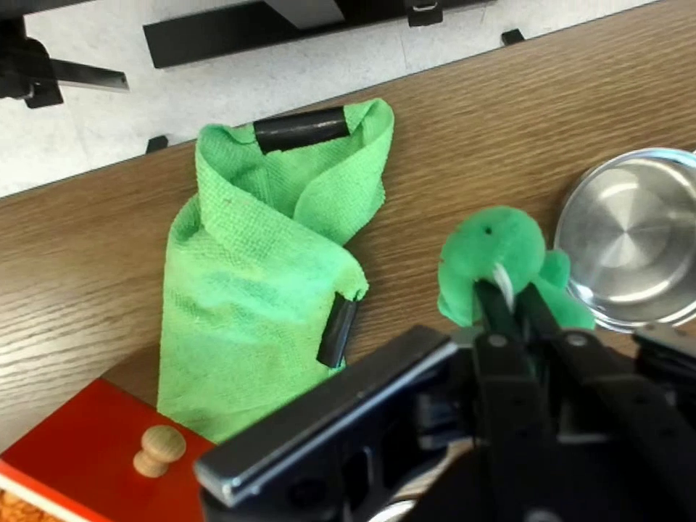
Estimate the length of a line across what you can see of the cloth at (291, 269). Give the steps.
Actual size ≈ 10.2 cm
Edges: (166, 246), (367, 283)
Size in the image = √((367 - 166)² + (283 - 246)²) = 204 px
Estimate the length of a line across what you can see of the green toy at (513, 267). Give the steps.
Actual size ≈ 4.4 cm
Edges: (439, 266), (569, 268)
Size in the image = √((569 - 439)² + (268 - 266)²) = 130 px
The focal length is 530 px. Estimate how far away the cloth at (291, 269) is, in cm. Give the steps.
Depth = focal length × actual size / size in the image = 530 × 10.2 / 204 = 26.5 cm
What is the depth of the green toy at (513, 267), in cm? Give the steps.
Depth = focal length × actual size / size in the image = 530 × 4.4 / 130 = 17.9 cm
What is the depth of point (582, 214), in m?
0.30
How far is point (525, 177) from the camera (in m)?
0.30
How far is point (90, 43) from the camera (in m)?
0.97
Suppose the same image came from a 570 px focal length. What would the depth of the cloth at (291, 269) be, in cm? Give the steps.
Depth = focal length × actual size / size in the image = 570 × 10.2 / 204 = 28.5 cm
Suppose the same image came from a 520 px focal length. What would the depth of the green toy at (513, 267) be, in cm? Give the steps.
Depth = focal length × actual size / size in the image = 520 × 4.4 / 130 = 17.6 cm
